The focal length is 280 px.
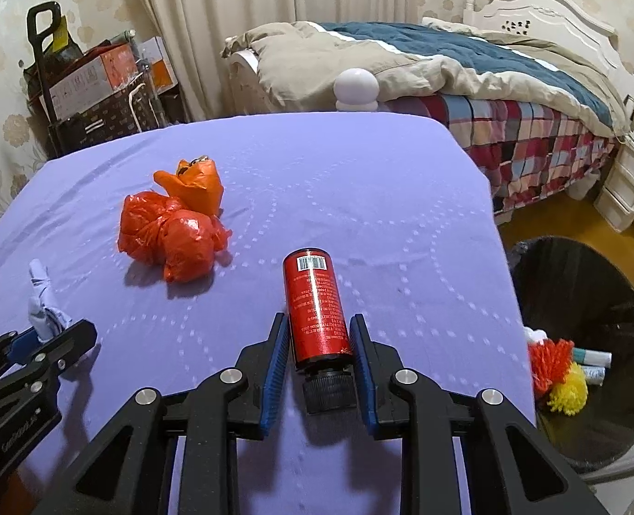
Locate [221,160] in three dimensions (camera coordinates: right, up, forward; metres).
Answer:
(-0.095, 0.096, 0.261)

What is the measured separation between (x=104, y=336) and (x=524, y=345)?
0.808ft

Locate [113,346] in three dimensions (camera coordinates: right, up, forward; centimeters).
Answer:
(-12.5, -5.5, 13.6)

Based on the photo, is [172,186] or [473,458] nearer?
[473,458]

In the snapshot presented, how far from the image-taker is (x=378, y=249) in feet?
0.550

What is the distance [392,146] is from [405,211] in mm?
97

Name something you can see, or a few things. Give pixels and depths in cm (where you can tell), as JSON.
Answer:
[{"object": "black-lined trash bin", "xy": [597, 278]}, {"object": "red spray can", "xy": [317, 306], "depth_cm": 10.9}]

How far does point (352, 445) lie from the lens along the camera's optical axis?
0.326 ft

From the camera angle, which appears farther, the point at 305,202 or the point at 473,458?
the point at 305,202

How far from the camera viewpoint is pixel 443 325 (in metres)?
0.130

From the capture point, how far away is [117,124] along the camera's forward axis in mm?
812

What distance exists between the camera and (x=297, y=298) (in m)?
0.114

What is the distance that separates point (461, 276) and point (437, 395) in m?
0.099

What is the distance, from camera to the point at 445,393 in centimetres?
6.6

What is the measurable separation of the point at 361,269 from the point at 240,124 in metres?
0.262

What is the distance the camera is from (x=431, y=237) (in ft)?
0.556

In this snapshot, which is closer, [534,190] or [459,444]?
[459,444]

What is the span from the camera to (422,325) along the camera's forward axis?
0.132 metres
